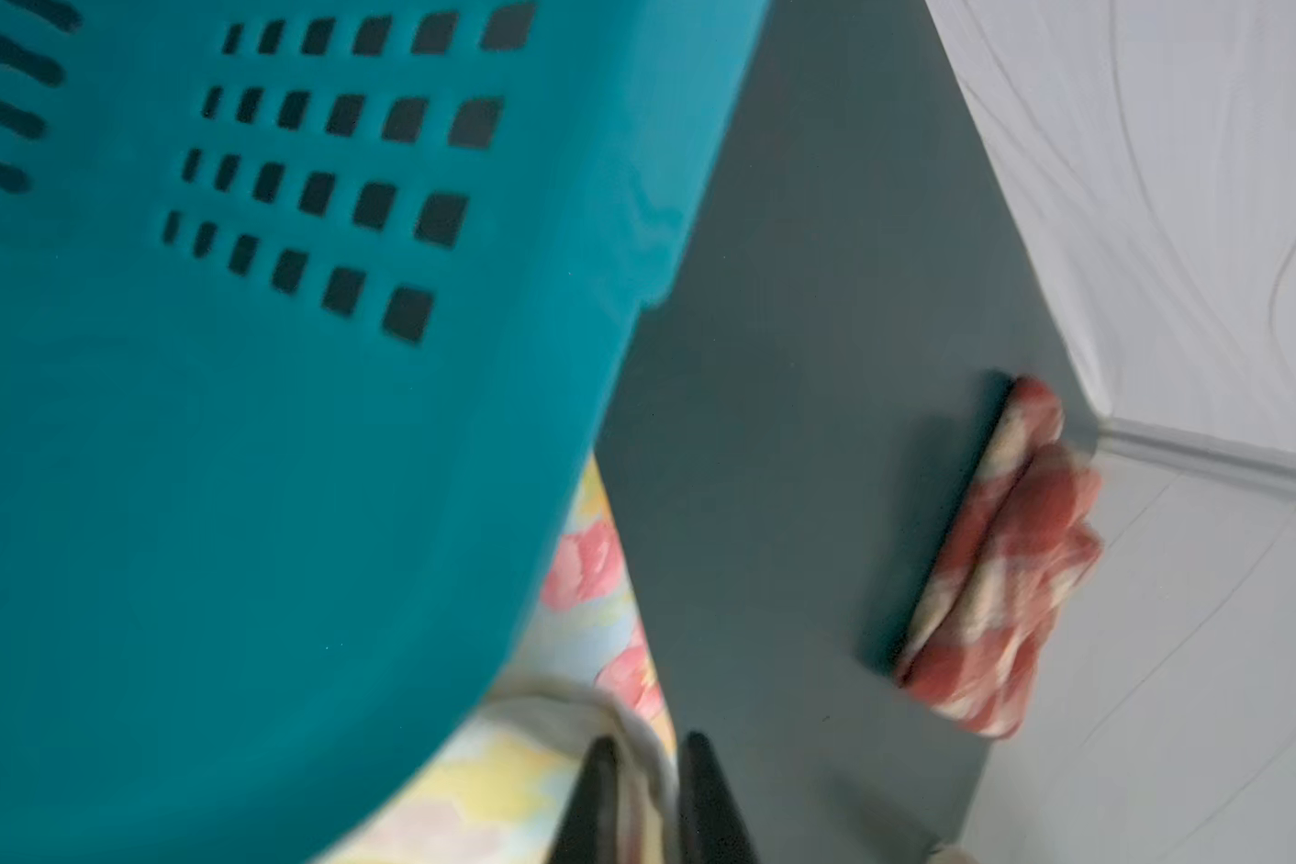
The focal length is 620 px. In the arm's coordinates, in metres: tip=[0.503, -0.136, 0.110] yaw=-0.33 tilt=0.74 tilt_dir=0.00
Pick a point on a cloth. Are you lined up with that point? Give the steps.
Cloth: pixel (1021, 547)
Spot straight below the gripper: (399, 557)
Gap right in the picture: about 0.369 m
Gap up in the picture: about -0.092 m
Picture right, in the arm's axes = (cos(yaw), sin(yaw)) = (cos(-0.33), sin(-0.33)) = (0.946, -0.324)
Picture up, in the arm's axes = (-sin(yaw), cos(yaw)) = (0.324, 0.946)
Move = gap right * picture right + gap up * picture up = 0.369 * (0.946, -0.324) + (-0.092) * (0.324, 0.946) = (0.319, -0.207) m
Goal = tip + move = (0.503, -0.136) + (0.319, -0.207) = (0.822, -0.343) m
Distance to move = sqrt(0.319^2 + (-0.207)^2) = 0.380 m
Lined up (within 0.02 m)? 0.380 >= 0.02, so no
